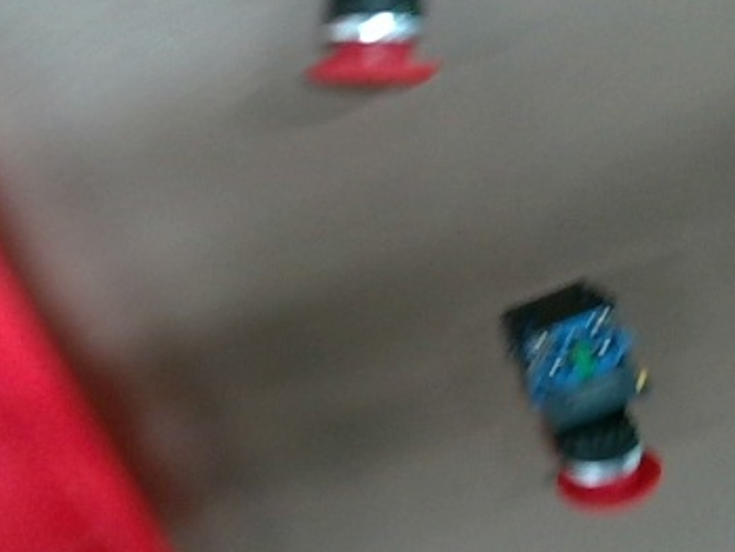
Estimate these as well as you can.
| nearest to cam (point (228, 418)|point (405, 36)) | Point (405, 36). |
| nearest to cam (point (569, 272)|point (300, 51)) | Point (300, 51). |
| point (298, 279) → point (597, 312) length | 0.10m. |
| point (108, 498) depth from viewpoint | 0.27m. |
| Distance (point (405, 36), point (569, 272)) | 0.11m. |
| Distance (point (108, 498), point (300, 51)) | 0.16m. |
